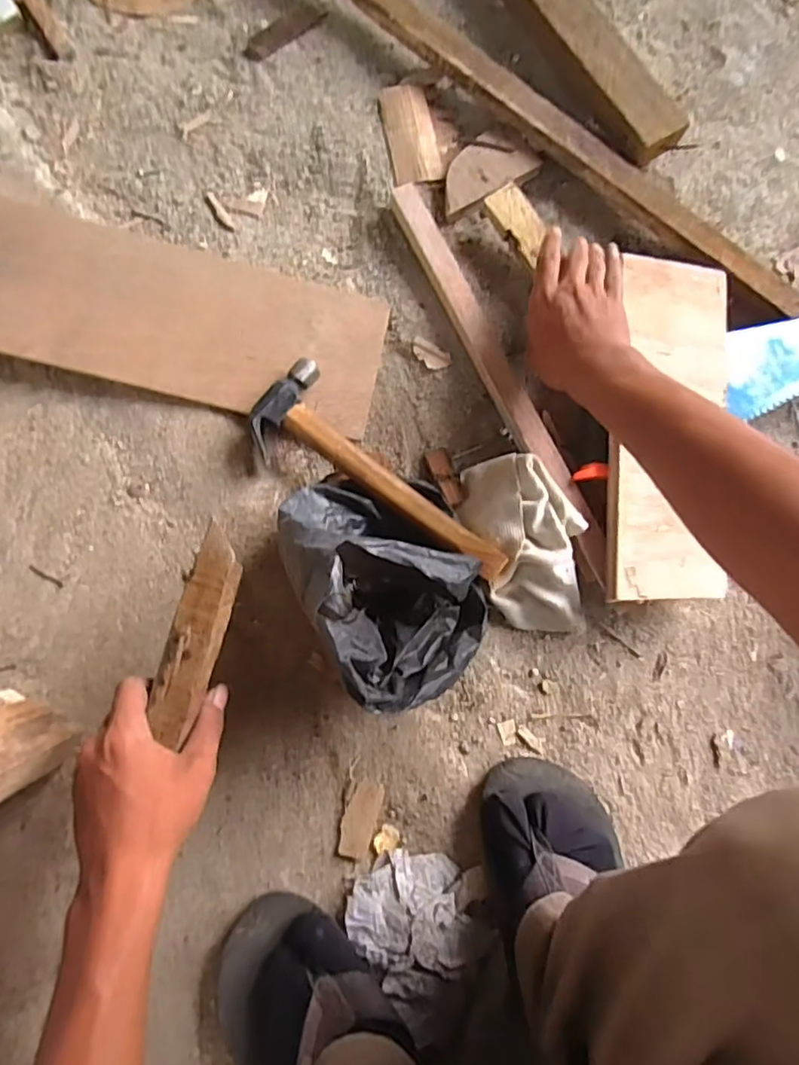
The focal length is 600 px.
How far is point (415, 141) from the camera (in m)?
0.590
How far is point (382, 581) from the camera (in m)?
0.397
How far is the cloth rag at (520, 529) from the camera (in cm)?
53.1
